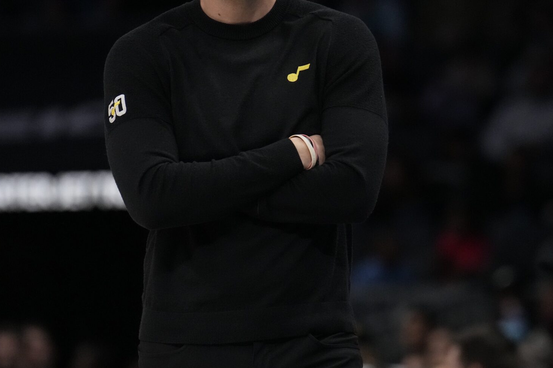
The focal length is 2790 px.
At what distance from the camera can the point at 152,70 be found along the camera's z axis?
21.0 ft

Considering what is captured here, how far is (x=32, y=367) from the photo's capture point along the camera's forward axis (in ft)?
84.2

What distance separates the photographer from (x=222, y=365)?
598cm

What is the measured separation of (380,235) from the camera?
22.9m

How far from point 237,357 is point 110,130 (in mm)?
741

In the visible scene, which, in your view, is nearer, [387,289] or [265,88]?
[265,88]

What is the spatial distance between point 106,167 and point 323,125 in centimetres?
1684

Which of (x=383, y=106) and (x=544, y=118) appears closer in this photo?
(x=383, y=106)

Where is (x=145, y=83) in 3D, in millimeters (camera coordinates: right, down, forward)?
(-301, -229, 6381)

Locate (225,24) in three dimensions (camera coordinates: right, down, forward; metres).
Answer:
(-0.12, -0.37, 6.50)

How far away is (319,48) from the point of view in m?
6.48

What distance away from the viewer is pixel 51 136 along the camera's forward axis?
24.1m

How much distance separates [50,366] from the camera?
26.1 meters

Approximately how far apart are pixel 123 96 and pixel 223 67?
0.78 feet

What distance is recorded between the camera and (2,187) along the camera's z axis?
2435 centimetres

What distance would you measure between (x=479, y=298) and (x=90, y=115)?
449 cm

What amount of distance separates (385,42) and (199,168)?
65.9 feet

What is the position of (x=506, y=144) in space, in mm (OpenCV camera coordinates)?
(2000, -342, 24274)

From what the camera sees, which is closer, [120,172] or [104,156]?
[120,172]

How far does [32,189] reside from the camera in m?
24.1

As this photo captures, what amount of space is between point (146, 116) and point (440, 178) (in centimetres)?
1742
